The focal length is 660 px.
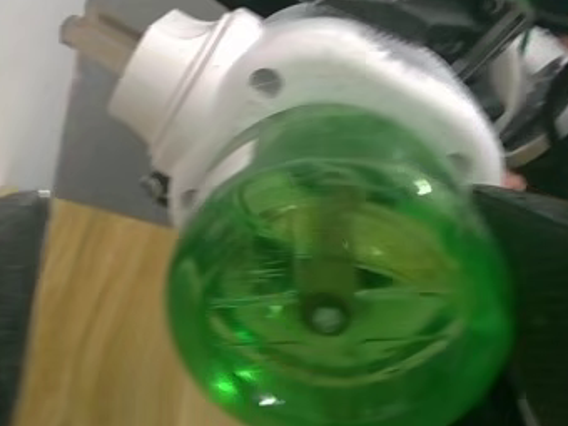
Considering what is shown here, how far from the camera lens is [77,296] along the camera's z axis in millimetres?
500

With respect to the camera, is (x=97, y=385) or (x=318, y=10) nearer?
(x=318, y=10)

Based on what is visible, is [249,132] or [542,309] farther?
[249,132]

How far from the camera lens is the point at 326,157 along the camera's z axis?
0.090 m

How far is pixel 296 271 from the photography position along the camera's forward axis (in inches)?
3.57

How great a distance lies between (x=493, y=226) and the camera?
0.098 meters

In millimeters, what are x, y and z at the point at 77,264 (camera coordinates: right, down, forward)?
(-169, 42, 530)

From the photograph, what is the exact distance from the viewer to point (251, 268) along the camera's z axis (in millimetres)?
91

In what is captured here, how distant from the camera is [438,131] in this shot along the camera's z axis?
0.368 ft

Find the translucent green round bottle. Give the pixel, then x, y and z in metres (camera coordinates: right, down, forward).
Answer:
(341, 301), at (0.007, 0.011, 0.091)

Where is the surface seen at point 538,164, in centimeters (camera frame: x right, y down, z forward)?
(11.3, -2.2, 31.0)

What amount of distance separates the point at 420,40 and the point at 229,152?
5.1 centimetres

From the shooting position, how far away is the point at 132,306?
0.514 metres

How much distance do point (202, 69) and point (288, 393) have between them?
0.058 m

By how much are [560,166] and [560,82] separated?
0.175 feet

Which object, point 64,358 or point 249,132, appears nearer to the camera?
point 249,132

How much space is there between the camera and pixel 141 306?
517mm
